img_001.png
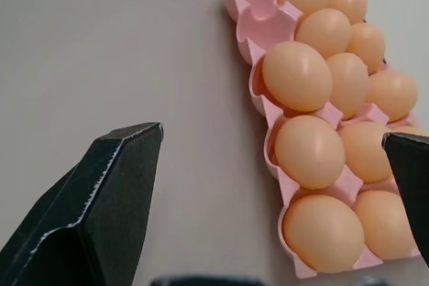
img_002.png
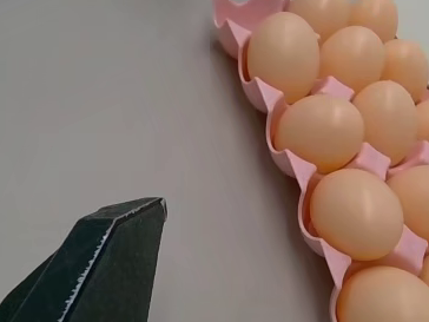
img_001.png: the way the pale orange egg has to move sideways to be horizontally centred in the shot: left.
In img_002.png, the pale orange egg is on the right.
